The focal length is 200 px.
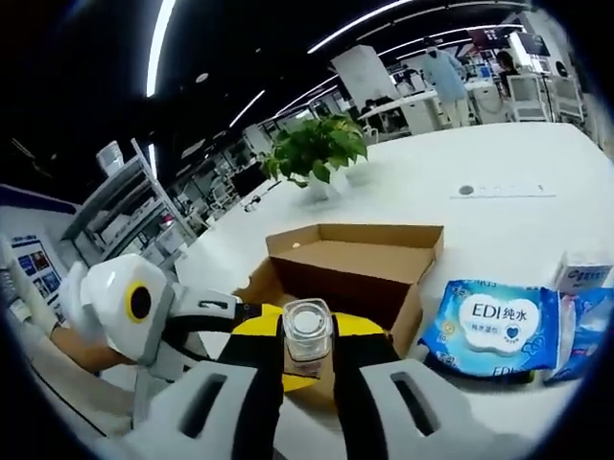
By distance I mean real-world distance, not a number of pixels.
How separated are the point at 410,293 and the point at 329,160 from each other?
1.592 ft

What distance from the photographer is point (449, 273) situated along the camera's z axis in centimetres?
25.1

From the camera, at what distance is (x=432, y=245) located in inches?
11.66

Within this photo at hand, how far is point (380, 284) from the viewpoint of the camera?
220mm

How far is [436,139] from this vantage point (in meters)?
0.680

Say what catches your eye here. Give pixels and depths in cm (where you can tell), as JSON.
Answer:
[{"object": "open cardboard shoe box", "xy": [355, 264], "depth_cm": 28.4}, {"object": "small carton", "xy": [583, 274]}, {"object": "potted plant", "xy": [317, 152], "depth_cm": 59.4}, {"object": "clear cap", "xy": [307, 331]}, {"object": "blue wet-wipe pack", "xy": [490, 326]}]

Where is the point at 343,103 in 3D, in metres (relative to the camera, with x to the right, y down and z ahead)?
(1.053, -3.604, 5.084)

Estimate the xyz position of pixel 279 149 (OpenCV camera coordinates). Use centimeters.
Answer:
(-9.1, -24.8, 61.6)

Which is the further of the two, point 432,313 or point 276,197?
point 276,197

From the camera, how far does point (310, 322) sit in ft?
0.352

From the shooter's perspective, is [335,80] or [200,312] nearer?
[200,312]

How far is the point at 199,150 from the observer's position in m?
5.077

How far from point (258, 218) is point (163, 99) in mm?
3129

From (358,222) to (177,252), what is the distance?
2.047 metres

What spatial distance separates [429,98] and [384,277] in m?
3.048

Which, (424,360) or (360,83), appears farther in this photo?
(360,83)

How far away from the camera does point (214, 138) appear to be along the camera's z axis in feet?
16.806

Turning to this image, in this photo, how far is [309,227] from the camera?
0.480 meters
